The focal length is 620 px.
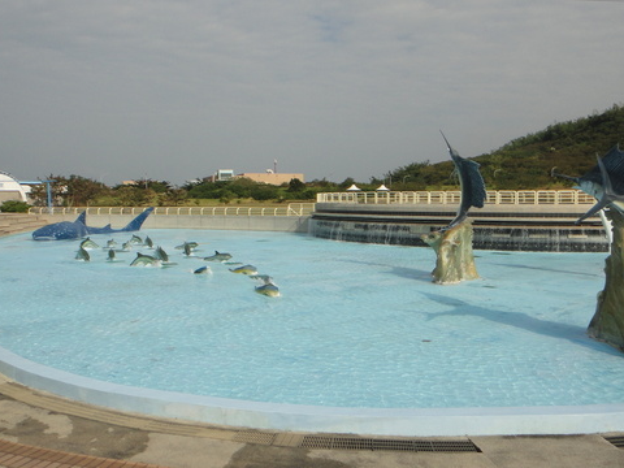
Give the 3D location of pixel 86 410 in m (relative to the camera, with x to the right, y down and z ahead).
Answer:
(-2.30, 1.79, 6.28)

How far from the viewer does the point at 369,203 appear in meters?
30.1

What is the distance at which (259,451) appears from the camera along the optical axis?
17.3 feet

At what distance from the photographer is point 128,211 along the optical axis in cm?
4205

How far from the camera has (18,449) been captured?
519cm

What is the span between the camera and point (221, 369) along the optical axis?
8.59 metres

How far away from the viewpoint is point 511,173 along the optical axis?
67782 mm

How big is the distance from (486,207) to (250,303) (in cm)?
1436

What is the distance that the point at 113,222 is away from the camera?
4109 cm

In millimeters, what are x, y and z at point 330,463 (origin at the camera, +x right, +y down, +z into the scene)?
(155, 1885, 5054)

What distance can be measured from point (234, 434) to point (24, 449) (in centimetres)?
178

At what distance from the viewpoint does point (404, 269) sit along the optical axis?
1885 centimetres

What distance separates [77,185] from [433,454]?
56.6 metres

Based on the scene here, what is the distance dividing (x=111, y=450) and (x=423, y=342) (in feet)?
19.7

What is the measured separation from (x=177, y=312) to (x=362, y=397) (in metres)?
6.18

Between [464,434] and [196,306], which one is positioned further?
[196,306]

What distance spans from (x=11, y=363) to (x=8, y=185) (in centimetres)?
5447

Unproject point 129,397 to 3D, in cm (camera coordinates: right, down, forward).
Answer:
(-186, 166, 626)

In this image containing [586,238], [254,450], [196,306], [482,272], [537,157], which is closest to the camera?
[254,450]

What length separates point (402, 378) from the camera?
815 cm

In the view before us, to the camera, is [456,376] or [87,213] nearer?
[456,376]

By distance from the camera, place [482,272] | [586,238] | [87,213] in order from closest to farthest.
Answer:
[482,272] → [586,238] → [87,213]

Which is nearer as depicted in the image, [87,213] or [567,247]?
[567,247]
